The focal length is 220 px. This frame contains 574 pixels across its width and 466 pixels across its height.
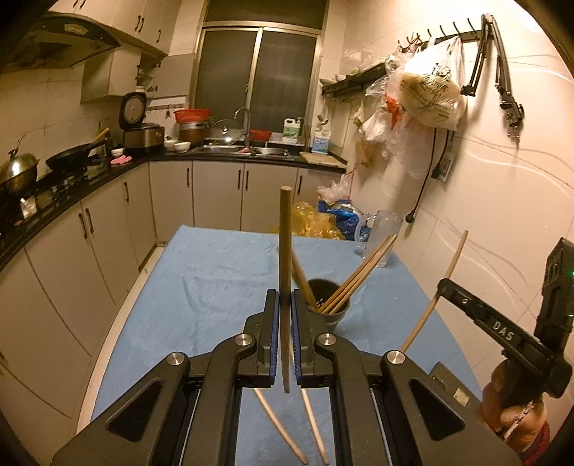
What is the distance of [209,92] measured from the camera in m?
1.62

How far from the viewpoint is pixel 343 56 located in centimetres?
140.0

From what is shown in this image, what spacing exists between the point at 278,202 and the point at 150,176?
99.0 centimetres

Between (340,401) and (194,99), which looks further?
(194,99)

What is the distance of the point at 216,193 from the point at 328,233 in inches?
35.72

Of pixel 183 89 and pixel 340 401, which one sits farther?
pixel 183 89

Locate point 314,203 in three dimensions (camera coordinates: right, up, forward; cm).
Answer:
(21.8, 26.0, 161.1)

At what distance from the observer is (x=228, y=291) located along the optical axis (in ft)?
1.46

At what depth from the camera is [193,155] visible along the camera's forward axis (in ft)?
4.43

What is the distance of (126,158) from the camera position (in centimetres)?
110.7

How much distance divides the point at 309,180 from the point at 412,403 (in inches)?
60.98

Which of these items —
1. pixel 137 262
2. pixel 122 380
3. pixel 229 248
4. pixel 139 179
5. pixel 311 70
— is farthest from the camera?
pixel 311 70

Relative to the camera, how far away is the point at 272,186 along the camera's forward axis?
4.980 ft

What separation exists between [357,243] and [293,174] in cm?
98.1

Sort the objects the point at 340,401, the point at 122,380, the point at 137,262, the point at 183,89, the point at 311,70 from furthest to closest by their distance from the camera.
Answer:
the point at 311,70
the point at 183,89
the point at 137,262
the point at 122,380
the point at 340,401

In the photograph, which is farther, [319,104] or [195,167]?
[319,104]

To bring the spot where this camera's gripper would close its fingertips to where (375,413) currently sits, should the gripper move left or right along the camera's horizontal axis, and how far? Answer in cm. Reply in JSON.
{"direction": "right", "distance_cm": 2.5}

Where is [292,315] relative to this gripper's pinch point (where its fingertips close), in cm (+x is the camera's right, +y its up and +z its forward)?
(0.4, -0.2, -2.9)

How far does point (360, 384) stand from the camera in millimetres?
54

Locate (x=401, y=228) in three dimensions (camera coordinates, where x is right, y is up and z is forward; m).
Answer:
(0.498, 0.043, 0.850)

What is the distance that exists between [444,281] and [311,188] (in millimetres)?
1426

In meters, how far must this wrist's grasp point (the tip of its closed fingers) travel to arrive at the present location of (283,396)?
0.24

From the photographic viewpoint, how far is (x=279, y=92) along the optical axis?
67.46 inches

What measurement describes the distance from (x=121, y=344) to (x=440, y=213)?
3.050 feet

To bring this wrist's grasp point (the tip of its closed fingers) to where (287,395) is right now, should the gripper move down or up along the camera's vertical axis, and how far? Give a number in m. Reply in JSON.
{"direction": "down", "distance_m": 0.201}

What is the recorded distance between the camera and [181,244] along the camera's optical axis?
559 mm

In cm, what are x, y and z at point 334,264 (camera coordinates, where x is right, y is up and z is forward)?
(13.4, -6.9, 59.1)
